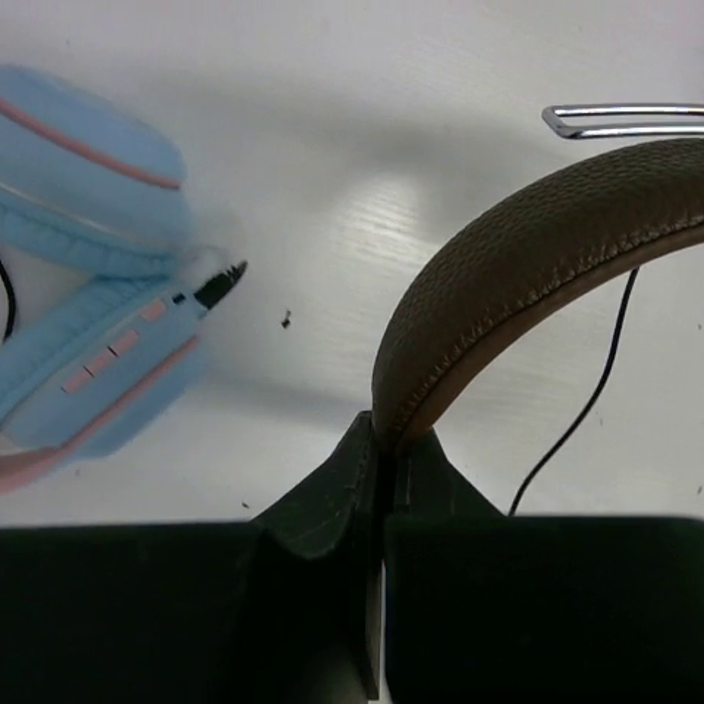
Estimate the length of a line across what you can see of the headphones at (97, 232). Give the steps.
True size ≈ 13.0 cm
Opposite edges: (97, 97), (97, 456)
Apparent size = 456 - 97 = 359 px
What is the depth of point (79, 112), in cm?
18.8
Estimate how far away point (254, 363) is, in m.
0.289
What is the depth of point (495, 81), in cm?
27.9
